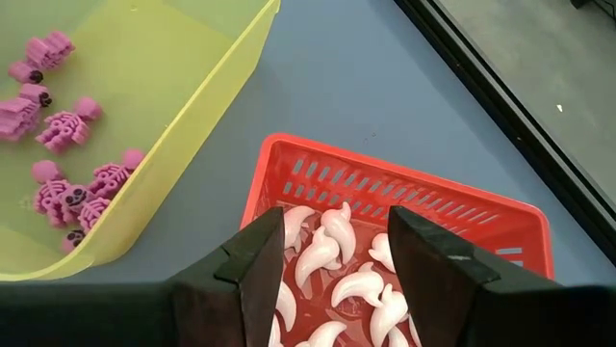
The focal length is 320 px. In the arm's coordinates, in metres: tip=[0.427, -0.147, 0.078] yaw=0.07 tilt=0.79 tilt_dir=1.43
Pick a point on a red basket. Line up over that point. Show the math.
Red basket: at (311, 173)
Where the gripper would land: (301, 258)
Offset right in the picture ≈ 0.001 m
Offset up in the picture ≈ 0.039 m
Picture right, in the arm's axes = (cos(yaw), sin(yaw)) = (cos(0.07), sin(0.07)) = (0.998, 0.070)
Picture up, in the arm's axes = (-sin(yaw), cos(yaw)) = (-0.070, 0.998)
Move = offset right * picture right + offset up * picture up = 0.001 * (0.998, 0.070) + 0.039 * (-0.070, 0.998) = (-0.002, 0.039) m
New position = tip + move = (0.427, -0.147) + (-0.002, 0.039) = (0.425, -0.108) m
Length of the move = sqrt((-0.002)^2 + 0.039^2) = 0.039 m
Lined up to begin with (within 0.02 m)? 0.039 >= 0.02, so no
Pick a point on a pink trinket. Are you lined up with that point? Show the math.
Pink trinket: at (112, 174)
Where the gripper would land: (301, 258)
Offset right in the picture ≈ -0.102 m
Offset up in the picture ≈ 0.037 m
Picture right, in the arm's axes = (cos(yaw), sin(yaw)) = (cos(0.07), sin(0.07)) = (0.998, 0.070)
Picture up, in the arm's axes = (-sin(yaw), cos(yaw)) = (-0.070, 0.998)
Move = offset right * picture right + offset up * picture up = -0.102 * (0.998, 0.070) + 0.037 * (-0.070, 0.998) = (-0.104, 0.030) m
New position = tip + move = (0.427, -0.147) + (-0.104, 0.030) = (0.323, -0.117) m
Length of the move = sqrt((-0.104)^2 + 0.030^2) = 0.108 m
Lined up (within 0.02 m)? 0.108 >= 0.02, so no
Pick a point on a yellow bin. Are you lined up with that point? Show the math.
Yellow bin: at (161, 62)
Where the gripper would land: (301, 258)
Offset right in the picture ≈ -0.094 m
Offset up in the picture ≈ 0.121 m
Picture right, in the arm's axes = (cos(yaw), sin(yaw)) = (cos(0.07), sin(0.07)) = (0.998, 0.070)
Picture up, in the arm's axes = (-sin(yaw), cos(yaw)) = (-0.070, 0.998)
Move = offset right * picture right + offset up * picture up = -0.094 * (0.998, 0.070) + 0.121 * (-0.070, 0.998) = (-0.102, 0.114) m
New position = tip + move = (0.427, -0.147) + (-0.102, 0.114) = (0.325, -0.033) m
Length of the move = sqrt((-0.102)^2 + 0.114^2) = 0.153 m
Lined up (within 0.02 m)? 0.153 >= 0.02, so no
